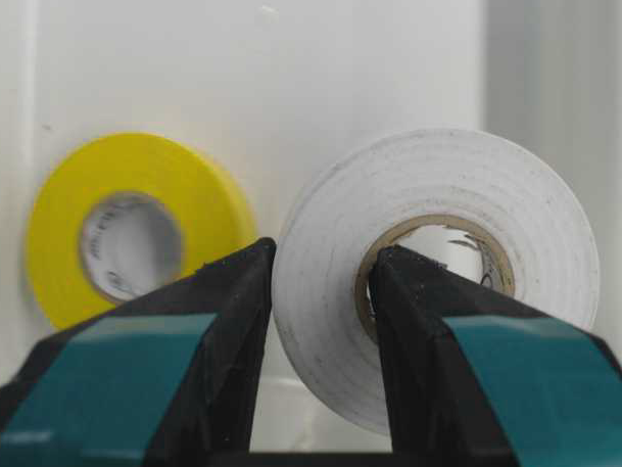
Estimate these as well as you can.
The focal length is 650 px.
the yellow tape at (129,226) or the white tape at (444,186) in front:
The white tape
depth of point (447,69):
8.3 inches
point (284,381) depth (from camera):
8.6 inches
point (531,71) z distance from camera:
8.1 inches
